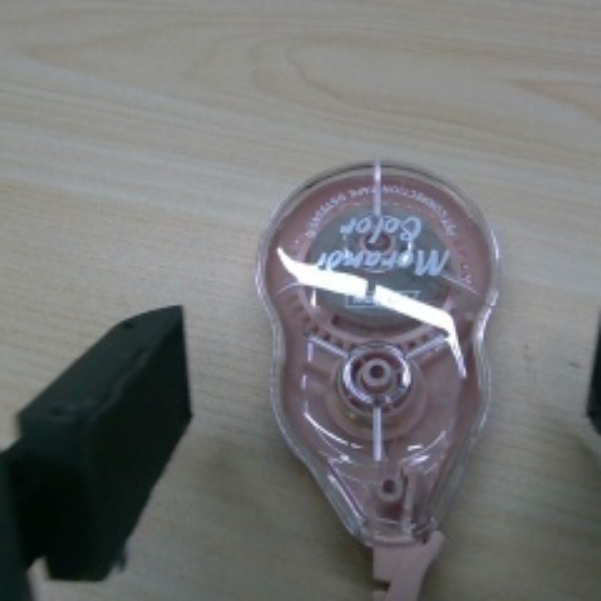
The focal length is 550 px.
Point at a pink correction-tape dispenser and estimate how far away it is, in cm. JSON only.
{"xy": [376, 251], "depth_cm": 11.3}
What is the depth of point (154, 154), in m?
0.154
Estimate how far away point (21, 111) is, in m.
0.166
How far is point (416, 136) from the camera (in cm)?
15.3
